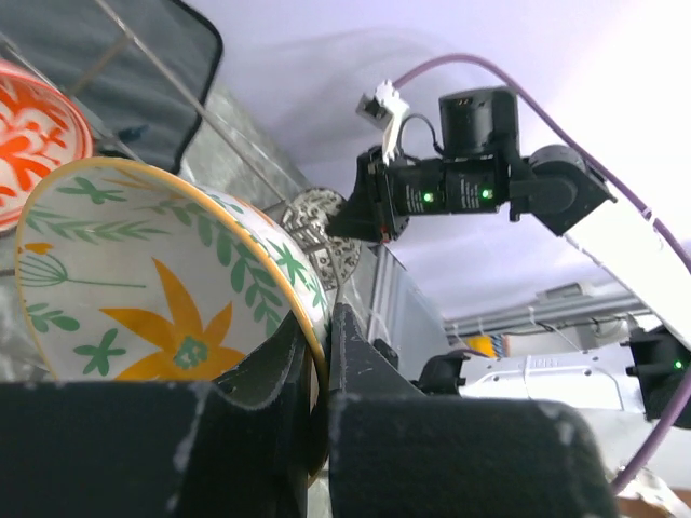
**Pixel (590, 292) and pixel (654, 35): which of them is farther from the lens?**
pixel (590, 292)

**How long would a straight line from pixel (654, 35) to pixel (590, 292) be? Give it in centimeters.**
48.9

**Which one is deeper in the image, pixel (579, 200) or pixel (377, 139)?**
pixel (377, 139)

**how far away is pixel (594, 237) from the camera in this shot
Give it in centimeters.**
38.7

**Depth reading at pixel (100, 357)? Give it in centimeters.**
16.4

